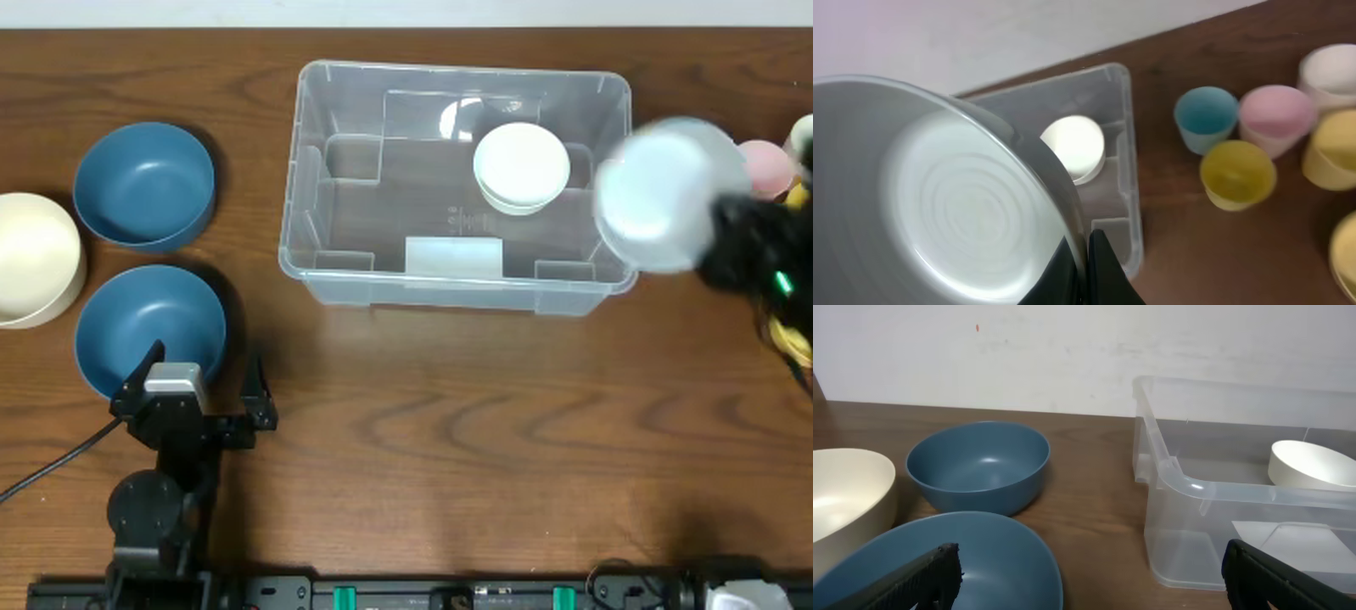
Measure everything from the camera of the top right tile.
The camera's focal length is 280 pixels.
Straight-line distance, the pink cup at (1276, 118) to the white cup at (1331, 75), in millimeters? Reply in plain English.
Straight-line distance, the pink cup at (1276, 118) to the white cup at (1331, 75): 81 millimeters.
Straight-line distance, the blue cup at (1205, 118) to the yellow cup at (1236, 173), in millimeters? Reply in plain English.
Straight-line distance, the blue cup at (1205, 118) to the yellow cup at (1236, 173): 84 millimeters.
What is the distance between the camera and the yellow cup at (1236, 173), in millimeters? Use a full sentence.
Relative to the camera, the yellow cup at (1236, 173) sits at a depth of 357 millimeters.
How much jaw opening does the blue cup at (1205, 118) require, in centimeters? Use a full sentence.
In reality, the blue cup at (1205, 118) is 7.9 centimeters wide.
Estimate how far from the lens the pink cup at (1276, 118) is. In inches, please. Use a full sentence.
The pink cup at (1276, 118) appears at a camera distance of 13.7 inches.
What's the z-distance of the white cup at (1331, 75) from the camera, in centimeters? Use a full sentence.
Along the camera's viewing axis, the white cup at (1331, 75) is 33.8 centimeters out.
